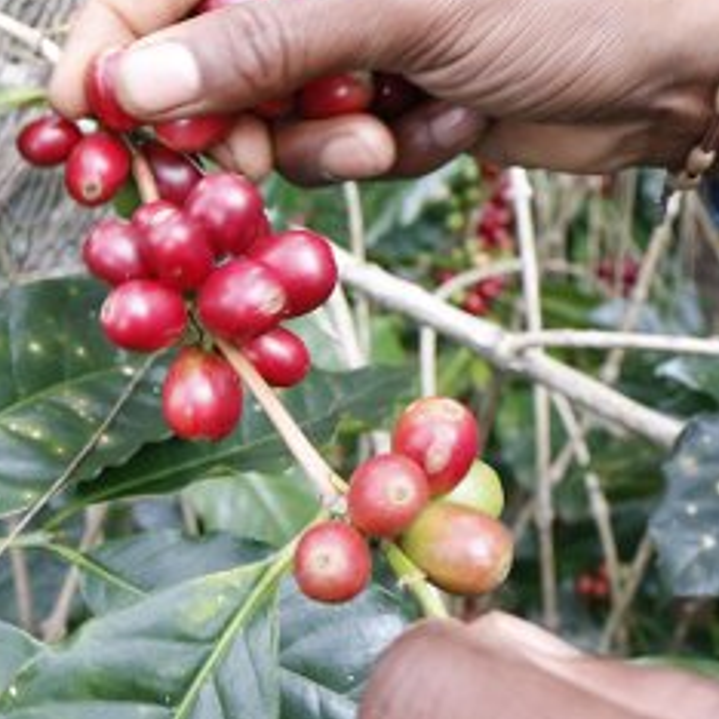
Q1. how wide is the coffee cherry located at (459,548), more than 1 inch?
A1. No

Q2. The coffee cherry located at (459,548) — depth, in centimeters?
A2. 33 centimeters

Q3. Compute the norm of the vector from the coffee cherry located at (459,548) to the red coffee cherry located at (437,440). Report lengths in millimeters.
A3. 18 millimeters

